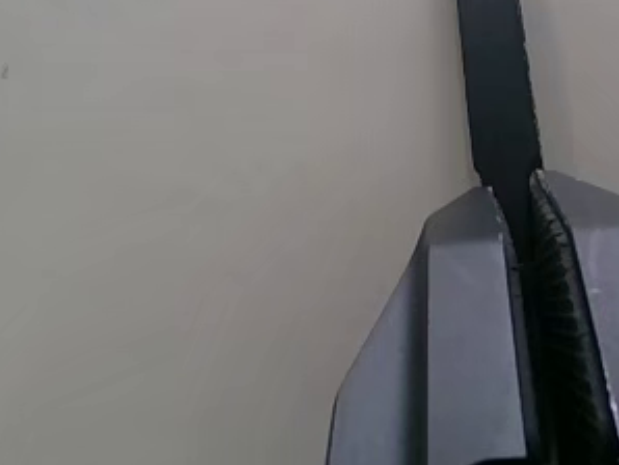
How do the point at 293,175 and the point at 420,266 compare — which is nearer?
the point at 420,266

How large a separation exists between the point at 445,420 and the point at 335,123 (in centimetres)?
5.7

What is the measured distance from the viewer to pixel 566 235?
3.05 inches

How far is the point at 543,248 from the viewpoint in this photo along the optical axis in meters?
0.08

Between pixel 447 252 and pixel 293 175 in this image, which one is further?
pixel 293 175

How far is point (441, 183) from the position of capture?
0.11 m

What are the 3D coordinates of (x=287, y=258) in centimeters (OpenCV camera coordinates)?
(-0.2, 0.3, 10.5)

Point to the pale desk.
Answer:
[88, 48]

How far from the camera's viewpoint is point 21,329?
10.7 centimetres

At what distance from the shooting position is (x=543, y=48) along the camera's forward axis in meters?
0.11

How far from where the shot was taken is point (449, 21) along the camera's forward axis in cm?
11.6

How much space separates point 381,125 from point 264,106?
0.055ft

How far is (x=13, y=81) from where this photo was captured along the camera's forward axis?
123mm

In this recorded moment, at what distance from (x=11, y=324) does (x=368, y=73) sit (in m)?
0.06

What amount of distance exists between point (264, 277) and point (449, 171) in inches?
1.07

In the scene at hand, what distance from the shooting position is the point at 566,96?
0.353 ft

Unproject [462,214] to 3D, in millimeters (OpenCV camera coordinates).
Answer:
(15, -2, 81)
